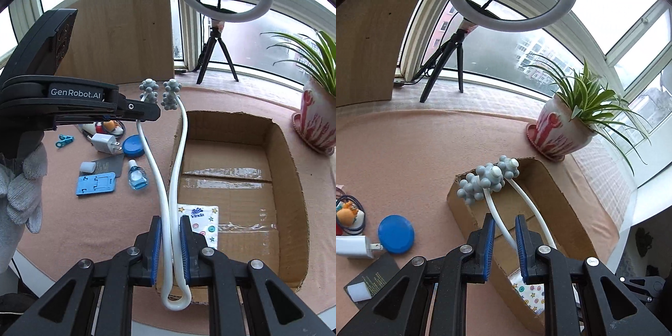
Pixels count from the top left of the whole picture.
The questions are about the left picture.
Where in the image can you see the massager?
(173, 189)

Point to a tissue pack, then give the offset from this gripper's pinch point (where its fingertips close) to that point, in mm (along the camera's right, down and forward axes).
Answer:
[203,220], offset (36, 11, 40)

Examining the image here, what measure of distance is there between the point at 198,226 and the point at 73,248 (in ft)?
0.63

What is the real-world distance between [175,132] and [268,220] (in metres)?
0.23

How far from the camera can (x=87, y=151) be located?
1.007ft

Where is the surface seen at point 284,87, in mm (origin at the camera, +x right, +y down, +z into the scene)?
(423, -307, 420)

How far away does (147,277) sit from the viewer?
0.193 feet

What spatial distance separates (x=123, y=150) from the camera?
0.28 m

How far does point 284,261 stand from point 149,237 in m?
0.18

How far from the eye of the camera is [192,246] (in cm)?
7.9

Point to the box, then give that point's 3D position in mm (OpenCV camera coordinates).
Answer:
(291, 166), at (169, -5, 172)

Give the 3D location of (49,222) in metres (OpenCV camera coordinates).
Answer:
(-0.219, 0.095, 0.222)

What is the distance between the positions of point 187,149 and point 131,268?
22.2cm

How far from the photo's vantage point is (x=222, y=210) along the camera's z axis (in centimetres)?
20.2

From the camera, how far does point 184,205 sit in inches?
7.08

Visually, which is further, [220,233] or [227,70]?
[227,70]

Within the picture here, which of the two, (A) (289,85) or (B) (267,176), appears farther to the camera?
(A) (289,85)

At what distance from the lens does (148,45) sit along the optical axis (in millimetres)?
373

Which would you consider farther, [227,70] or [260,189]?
[227,70]

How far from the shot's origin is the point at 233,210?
0.657ft
